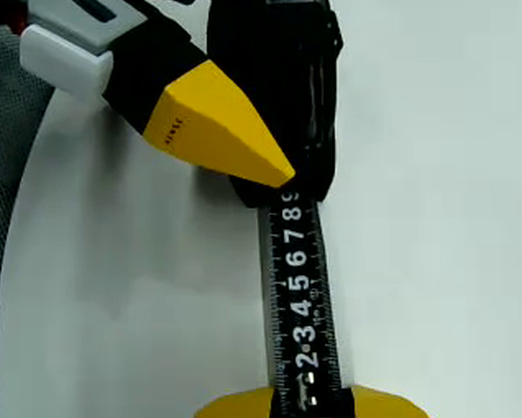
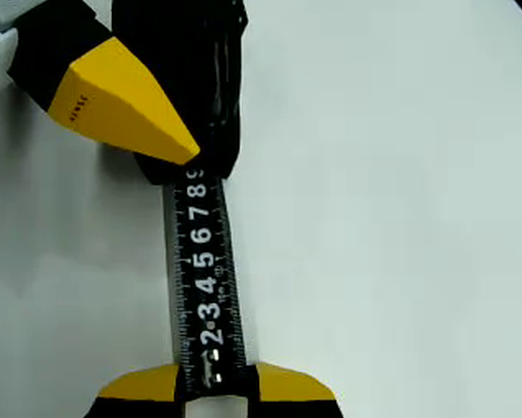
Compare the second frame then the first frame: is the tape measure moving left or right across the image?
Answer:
Right.
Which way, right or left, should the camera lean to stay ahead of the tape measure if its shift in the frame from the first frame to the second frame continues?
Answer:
Left.
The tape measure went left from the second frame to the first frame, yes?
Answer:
No.
